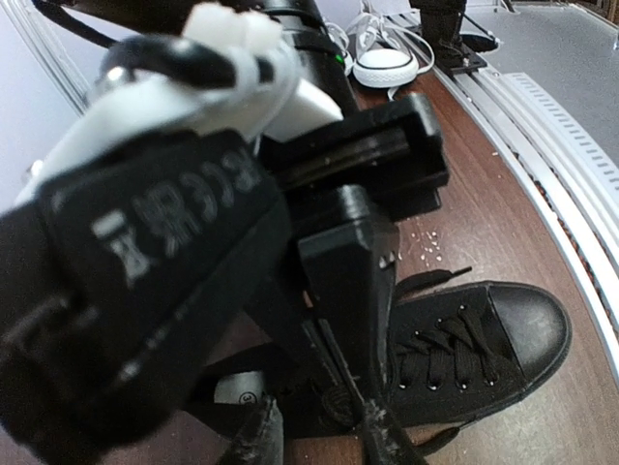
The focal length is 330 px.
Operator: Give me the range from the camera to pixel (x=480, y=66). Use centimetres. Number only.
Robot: 38.2
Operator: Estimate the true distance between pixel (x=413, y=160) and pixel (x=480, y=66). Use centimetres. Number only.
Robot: 42.5
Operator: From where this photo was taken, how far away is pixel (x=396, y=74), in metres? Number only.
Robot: 0.360
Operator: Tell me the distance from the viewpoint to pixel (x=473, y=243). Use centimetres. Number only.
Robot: 24.7
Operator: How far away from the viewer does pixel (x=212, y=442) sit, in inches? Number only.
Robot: 8.1
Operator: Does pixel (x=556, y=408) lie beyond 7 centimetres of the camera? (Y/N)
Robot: Y
